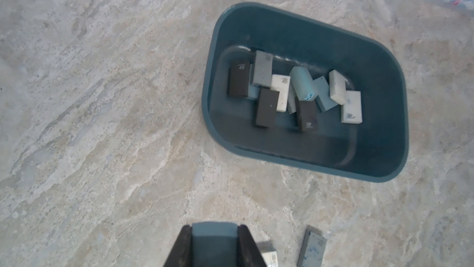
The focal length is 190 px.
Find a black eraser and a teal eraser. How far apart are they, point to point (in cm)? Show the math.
Black eraser: at (268, 100), depth ≈ 24.7 cm
Teal eraser: at (300, 76), depth ≈ 25.4 cm
Gap in the image plane ≈ 5.4 cm
Depth gap = 25.4 - 24.7 = 0.7 cm
Straight-line distance = √(gap in the image plane² + depth gap²) = √(5.4² + 0.7²) = 5.4 cm
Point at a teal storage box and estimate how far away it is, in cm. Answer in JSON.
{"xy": [363, 152], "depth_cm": 26.4}
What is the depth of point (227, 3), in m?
0.29
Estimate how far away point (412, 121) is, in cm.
31.4
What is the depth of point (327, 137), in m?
0.28
